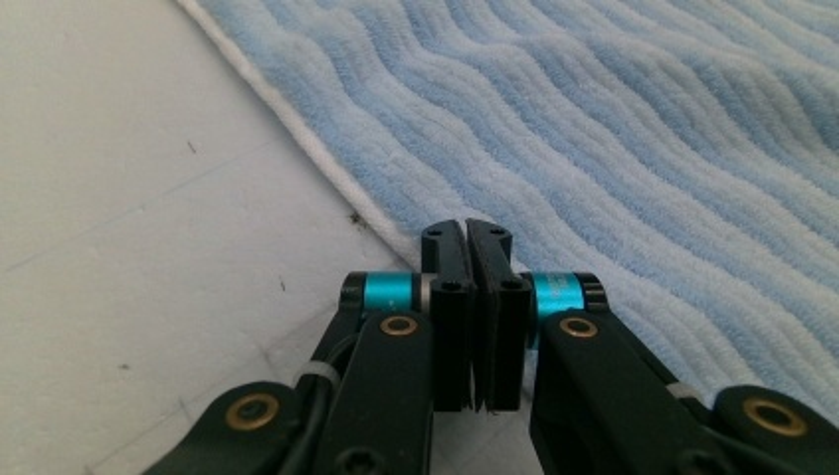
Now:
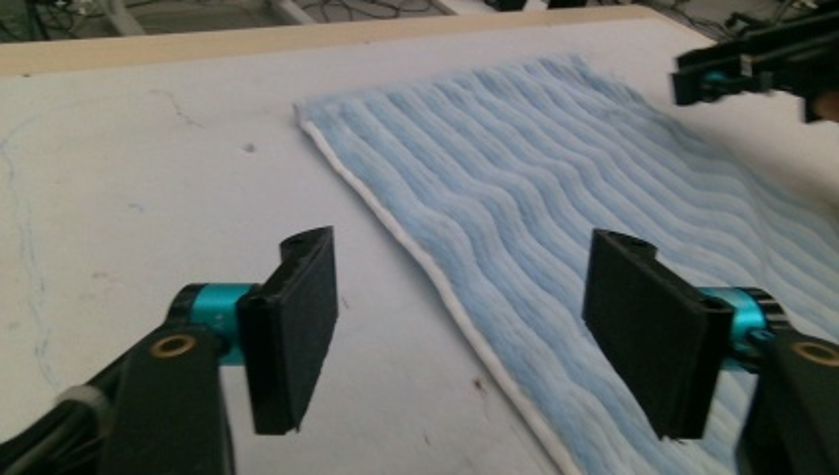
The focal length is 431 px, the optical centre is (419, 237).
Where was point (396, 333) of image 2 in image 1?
[231, 181]
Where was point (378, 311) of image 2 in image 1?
[209, 159]
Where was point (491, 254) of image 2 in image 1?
[369, 75]
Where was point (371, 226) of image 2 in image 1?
[208, 63]
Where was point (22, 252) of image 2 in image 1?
out of view
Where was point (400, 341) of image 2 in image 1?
[236, 190]
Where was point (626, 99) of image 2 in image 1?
out of view
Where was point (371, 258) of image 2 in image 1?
[205, 100]
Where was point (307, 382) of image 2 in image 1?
on the gripper
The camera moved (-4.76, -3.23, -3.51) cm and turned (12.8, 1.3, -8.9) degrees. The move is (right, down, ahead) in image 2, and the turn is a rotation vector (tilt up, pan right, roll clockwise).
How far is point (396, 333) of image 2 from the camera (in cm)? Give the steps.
Same point in image 1: (231, 181)
Lens distortion: small
Without the rotation = (231, 181) rotated by (-12.8, -1.3, 8.9) degrees = (225, 248)
Parallax in x = 225 - 396 = -171 px
Pixels from centre = 225 - 419 = -194 px
Depth = (focal length × move right - pixels from centre × move ahead) / parallax = (431 × (-4.76) - (-194) × (-3.51)) / (-171) = (-2051.56 - 680.94) / (-171) = -2732.5 / (-171) = 16.0 cm
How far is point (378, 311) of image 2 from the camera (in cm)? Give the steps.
Same point in image 1: (209, 159)
Lens distortion: small
Without the rotation = (209, 159) rotated by (-12.8, -1.3, 8.9) degrees = (209, 224)
Parallax in x = 209 - 378 = -169 px
Pixels from centre = 209 - 419 = -210 px
Depth = (focal length × move right - pixels from centre × move ahead) / parallax = (431 × (-4.76) - (-210) × (-3.51)) / (-169) = (-2051.56 - 737.1) / (-169) = -2788.66 / (-169) = 16.5 cm
